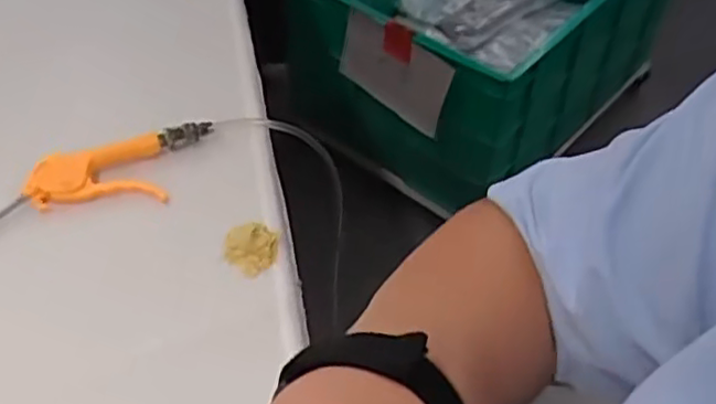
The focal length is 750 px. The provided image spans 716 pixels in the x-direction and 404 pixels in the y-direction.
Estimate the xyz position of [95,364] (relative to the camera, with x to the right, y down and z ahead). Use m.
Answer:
(-0.231, 0.143, 0.668)

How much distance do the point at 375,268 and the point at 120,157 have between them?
12.60 inches

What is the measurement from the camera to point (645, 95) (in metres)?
2.201

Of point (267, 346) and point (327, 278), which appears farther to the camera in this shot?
point (327, 278)

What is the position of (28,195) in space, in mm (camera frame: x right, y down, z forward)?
(-320, -6, 733)

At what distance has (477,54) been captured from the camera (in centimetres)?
207.6

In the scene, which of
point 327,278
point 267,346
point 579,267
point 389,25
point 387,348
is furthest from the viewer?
point 389,25

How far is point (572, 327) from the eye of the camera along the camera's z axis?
0.313 metres

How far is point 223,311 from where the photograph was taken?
68.5 centimetres

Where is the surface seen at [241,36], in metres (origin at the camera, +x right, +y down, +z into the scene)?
(-0.164, -0.232, 1.047)

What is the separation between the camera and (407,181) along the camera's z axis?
1.783 m

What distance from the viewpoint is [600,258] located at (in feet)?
0.951

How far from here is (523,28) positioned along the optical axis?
2146 millimetres

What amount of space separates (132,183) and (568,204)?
1.781 ft

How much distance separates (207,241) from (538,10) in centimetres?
168.4

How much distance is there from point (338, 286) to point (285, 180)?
0.457 ft

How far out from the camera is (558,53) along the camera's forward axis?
1556 mm

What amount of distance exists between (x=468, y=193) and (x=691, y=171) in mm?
1514

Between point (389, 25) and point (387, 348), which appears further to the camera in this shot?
point (389, 25)

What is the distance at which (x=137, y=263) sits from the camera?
691 mm

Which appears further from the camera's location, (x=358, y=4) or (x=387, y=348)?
(x=358, y=4)

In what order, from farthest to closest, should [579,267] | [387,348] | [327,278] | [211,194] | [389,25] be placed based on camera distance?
[389,25] → [327,278] → [211,194] → [579,267] → [387,348]

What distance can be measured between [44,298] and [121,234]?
89 millimetres
